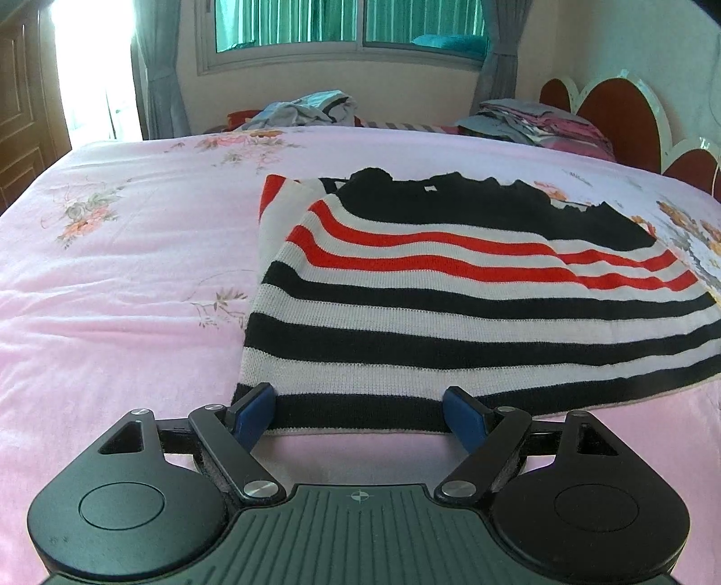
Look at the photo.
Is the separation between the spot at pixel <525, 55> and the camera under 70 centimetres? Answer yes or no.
no
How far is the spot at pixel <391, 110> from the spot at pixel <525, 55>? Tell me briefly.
Approximately 97.5 centimetres.
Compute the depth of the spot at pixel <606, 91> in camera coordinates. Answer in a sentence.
Its depth is about 107.3 centimetres.
